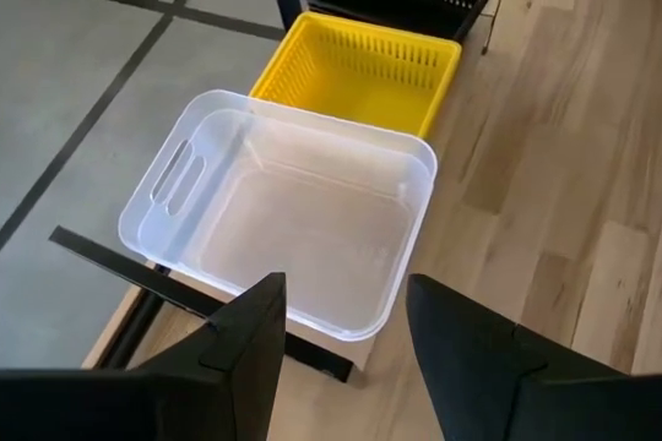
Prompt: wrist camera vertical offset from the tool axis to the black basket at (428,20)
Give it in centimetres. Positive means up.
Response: +11.9

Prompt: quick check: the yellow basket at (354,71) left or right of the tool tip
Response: right

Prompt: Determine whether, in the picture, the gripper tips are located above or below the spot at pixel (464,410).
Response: above

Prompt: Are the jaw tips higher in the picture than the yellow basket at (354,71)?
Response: no

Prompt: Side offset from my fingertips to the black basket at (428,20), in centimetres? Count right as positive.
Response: +11.2

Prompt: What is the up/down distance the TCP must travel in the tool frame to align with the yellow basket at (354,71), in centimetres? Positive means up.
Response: +6.4

